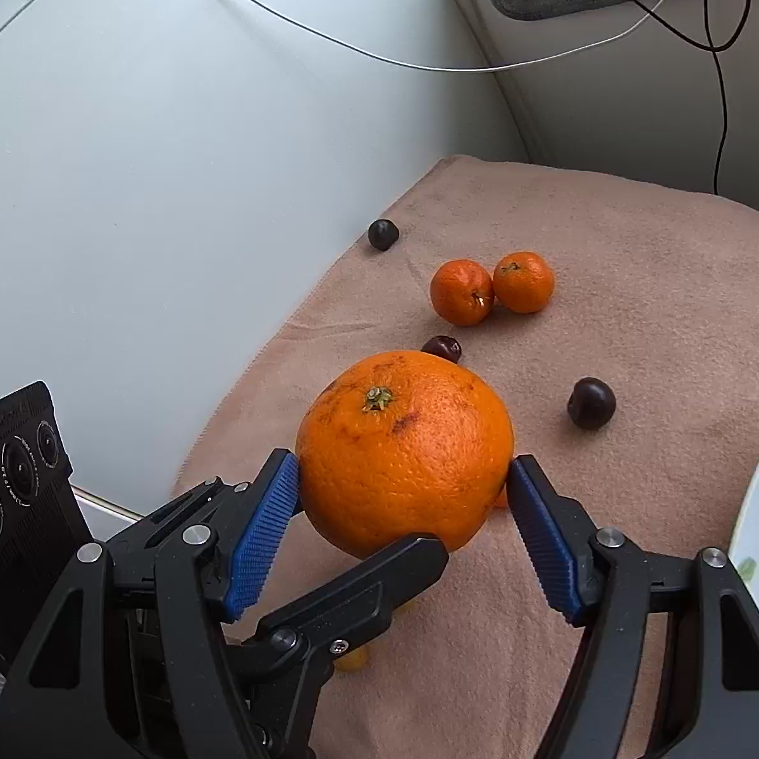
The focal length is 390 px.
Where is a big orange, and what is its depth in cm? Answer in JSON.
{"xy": [405, 443], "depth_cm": 10.2}
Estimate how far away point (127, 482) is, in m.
0.277
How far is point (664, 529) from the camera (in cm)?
12.8
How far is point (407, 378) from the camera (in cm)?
11.6
